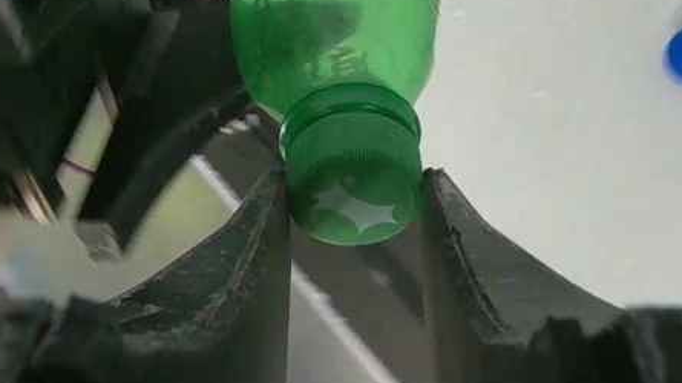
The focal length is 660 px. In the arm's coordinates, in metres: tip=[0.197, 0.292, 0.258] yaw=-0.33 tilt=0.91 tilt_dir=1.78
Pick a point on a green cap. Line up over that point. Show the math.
Green cap: pixel (353, 175)
Where the gripper would land: (619, 76)
Offset right in the image ~ 0.009 m (measured in the arm's xy plane; from this camera angle, the point appears left of the landing spot)
Offset up in the image ~ 0.005 m (measured in the arm's xy plane; from this camera angle, the point appears below the landing spot)
Image right, in the arm's axes = (cos(yaw), sin(yaw)) = (cos(-0.33), sin(-0.33)) = (0.946, -0.324)
Image up, in the arm's axes = (-sin(yaw), cos(yaw)) = (0.324, 0.946)
Move = offset right * image right + offset up * image up = 0.009 * (0.946, -0.324) + 0.005 * (0.324, 0.946) = (0.010, 0.002) m
Target = tip + move = (0.197, 0.292) + (0.010, 0.002) = (0.207, 0.294) m
Distance to move = sqrt(0.010**2 + 0.002**2) = 0.010 m
Already lined up (within 0.02 m)? 0.010 < 0.02, so yes
